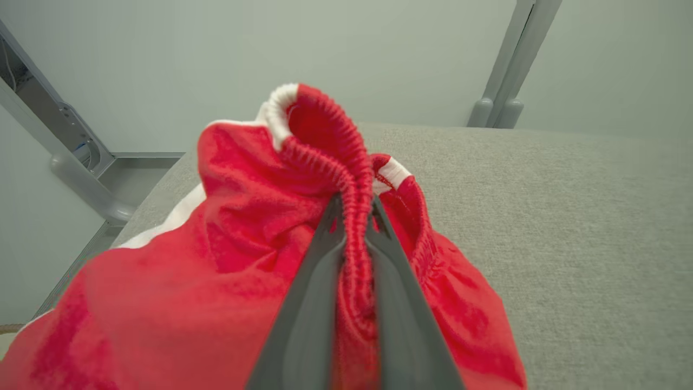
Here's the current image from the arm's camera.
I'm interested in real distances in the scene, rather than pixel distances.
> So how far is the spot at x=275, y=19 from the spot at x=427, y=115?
370 mm.
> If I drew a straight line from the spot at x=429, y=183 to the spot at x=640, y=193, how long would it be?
183 mm.
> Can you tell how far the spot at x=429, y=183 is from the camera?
228 mm.
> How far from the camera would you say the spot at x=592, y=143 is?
270 mm.
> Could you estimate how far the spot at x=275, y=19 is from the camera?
477 mm.
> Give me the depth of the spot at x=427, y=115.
604 mm.
